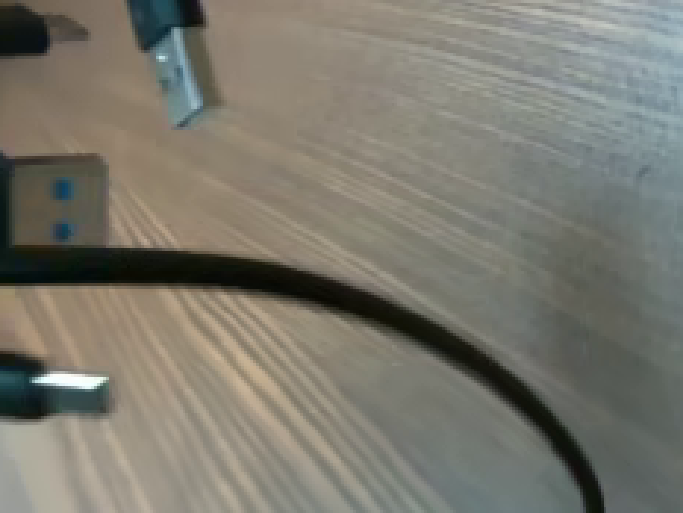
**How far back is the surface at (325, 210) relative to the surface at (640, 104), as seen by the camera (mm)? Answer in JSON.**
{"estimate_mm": 100}

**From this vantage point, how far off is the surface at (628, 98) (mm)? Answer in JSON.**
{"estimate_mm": 222}

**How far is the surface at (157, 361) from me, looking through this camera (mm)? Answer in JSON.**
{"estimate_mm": 389}

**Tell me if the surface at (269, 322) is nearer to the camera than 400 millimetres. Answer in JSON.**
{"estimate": true}

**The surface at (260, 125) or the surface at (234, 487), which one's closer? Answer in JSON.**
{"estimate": "surface at (234, 487)"}

